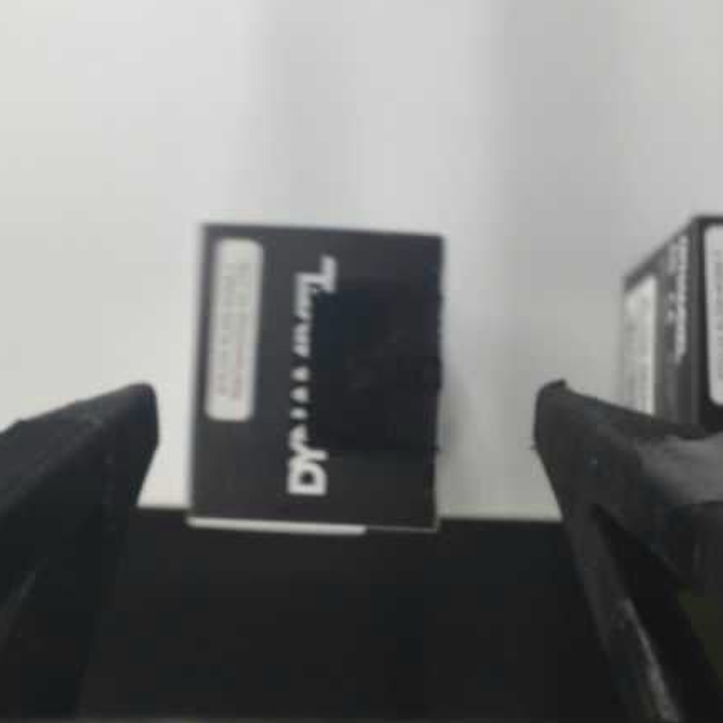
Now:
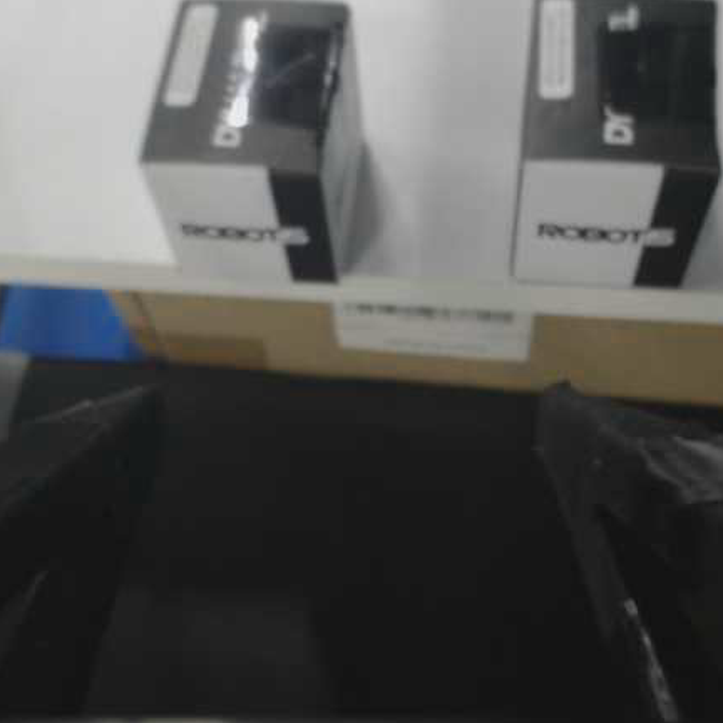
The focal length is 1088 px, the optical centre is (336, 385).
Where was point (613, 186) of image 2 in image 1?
out of view
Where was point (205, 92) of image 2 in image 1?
[263, 399]
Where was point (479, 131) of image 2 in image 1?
[565, 288]
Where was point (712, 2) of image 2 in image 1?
out of view
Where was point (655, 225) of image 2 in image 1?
out of view
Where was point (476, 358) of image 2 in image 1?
hidden
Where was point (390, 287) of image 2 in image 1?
[468, 515]
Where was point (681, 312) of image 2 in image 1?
out of view
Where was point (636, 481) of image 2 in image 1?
on the gripper
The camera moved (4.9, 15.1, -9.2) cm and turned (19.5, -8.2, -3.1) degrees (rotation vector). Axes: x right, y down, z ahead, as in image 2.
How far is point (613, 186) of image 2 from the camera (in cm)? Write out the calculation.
Same point in image 1: out of view, so can't triangulate
Estimated depth: about 27.3 cm
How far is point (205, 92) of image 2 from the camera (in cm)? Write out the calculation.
Same point in image 1: (263, 399)
Lens distortion: small
Without the rotation = (263, 399) rotated by (-19.5, 8.2, 3.1) degrees = (410, 787)
Disparity in y = 787 - 92 = 695 px
Pixels from centre = 787 - 385 = 402 px
Depth = (focal length * move down - pixels from centre * move ahead) / disparity = (1088 * 15.1 - 402 * (-9.2)) / 695 = (16428.8 - (-3698.4)) / 695 = 20127.2 / 695 = 29.0 cm
